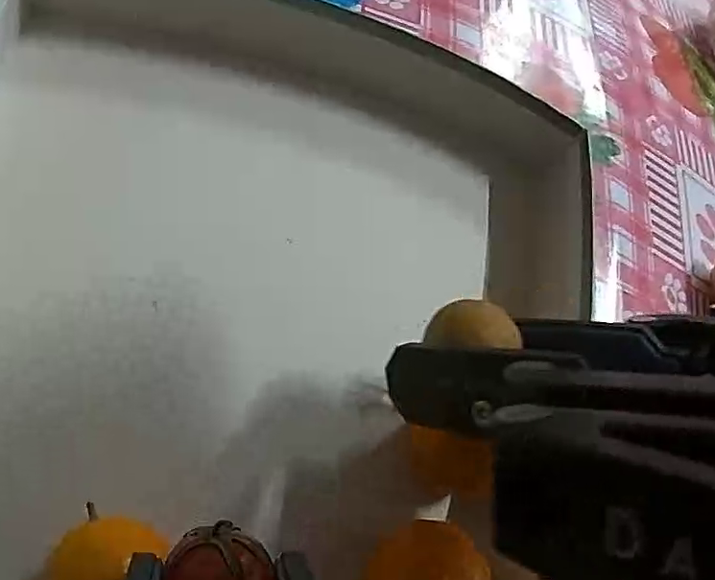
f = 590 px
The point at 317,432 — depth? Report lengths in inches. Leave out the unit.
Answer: 6.6
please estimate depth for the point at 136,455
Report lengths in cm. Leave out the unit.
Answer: 14.8
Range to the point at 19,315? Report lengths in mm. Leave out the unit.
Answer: 149
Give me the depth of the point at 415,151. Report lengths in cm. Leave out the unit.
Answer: 21.3
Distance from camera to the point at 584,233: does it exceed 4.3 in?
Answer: yes
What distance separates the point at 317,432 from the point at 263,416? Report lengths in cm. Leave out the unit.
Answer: 1.7
